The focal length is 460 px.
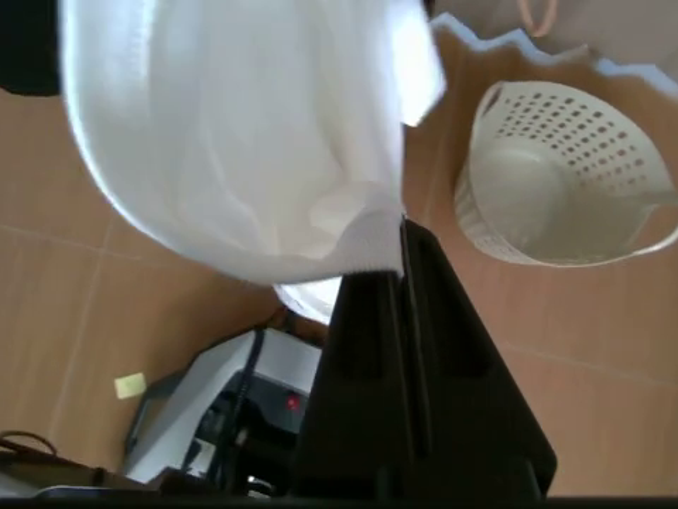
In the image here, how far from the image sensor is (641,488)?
3.897 feet

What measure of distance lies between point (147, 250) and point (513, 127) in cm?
100.3

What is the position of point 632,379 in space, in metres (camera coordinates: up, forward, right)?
(-0.340, 1.217, 0.797)

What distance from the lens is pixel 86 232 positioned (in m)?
1.250

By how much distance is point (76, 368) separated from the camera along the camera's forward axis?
3.978ft

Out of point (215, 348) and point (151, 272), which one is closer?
point (215, 348)

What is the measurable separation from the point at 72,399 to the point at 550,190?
1368 millimetres

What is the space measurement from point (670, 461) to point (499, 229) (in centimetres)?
77.3

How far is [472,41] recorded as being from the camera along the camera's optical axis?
129.4 cm

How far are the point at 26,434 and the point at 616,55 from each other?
6.017 feet

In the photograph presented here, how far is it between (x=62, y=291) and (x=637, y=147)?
1433 millimetres

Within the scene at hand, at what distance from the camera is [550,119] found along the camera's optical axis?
1.072 metres

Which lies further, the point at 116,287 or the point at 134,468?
the point at 116,287

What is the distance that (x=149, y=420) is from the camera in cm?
98.0

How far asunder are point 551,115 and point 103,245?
3.856 feet

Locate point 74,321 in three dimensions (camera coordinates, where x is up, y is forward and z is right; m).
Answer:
(-0.174, 1.225, -0.689)

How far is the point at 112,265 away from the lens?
1.243 m

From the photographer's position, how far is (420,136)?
1.272 metres

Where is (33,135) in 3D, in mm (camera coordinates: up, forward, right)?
(323, 1274, -826)

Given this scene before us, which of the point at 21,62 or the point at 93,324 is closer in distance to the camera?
the point at 21,62

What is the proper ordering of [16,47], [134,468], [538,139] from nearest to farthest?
[16,47]
[134,468]
[538,139]

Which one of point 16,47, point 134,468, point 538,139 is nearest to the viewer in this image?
point 16,47

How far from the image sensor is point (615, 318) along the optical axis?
123.1 cm
